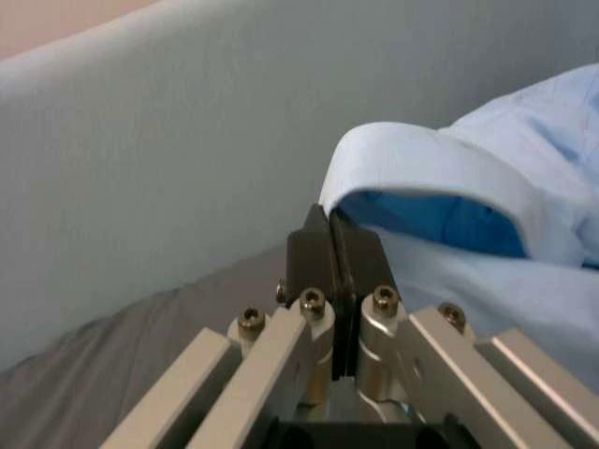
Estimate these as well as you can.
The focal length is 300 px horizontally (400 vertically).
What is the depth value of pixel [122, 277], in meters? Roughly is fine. Approx. 0.59m
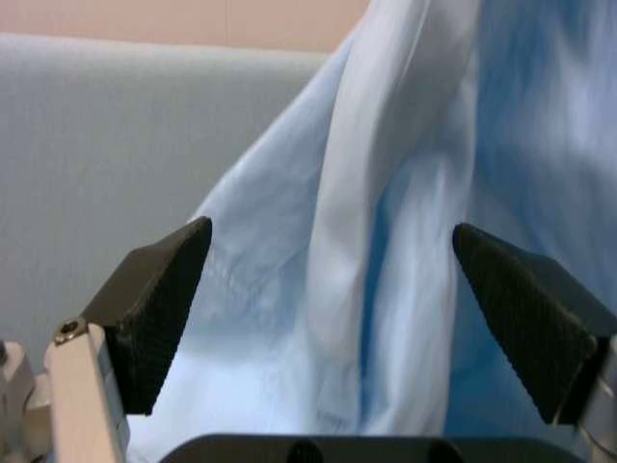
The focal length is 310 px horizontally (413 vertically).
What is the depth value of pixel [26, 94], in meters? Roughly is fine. Approx. 0.41m
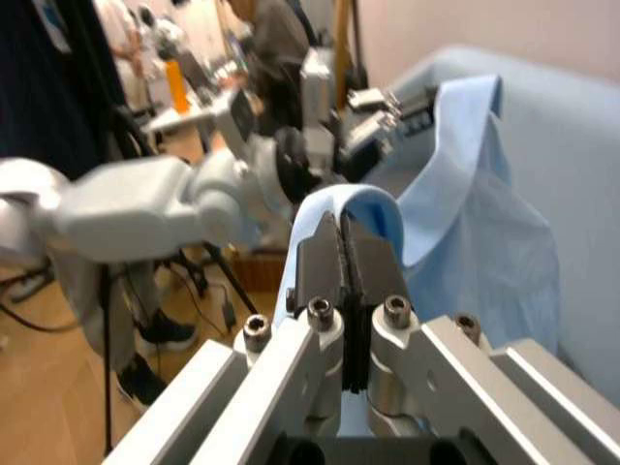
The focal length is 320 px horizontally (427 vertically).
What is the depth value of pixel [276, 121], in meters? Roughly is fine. Approx. 1.92m
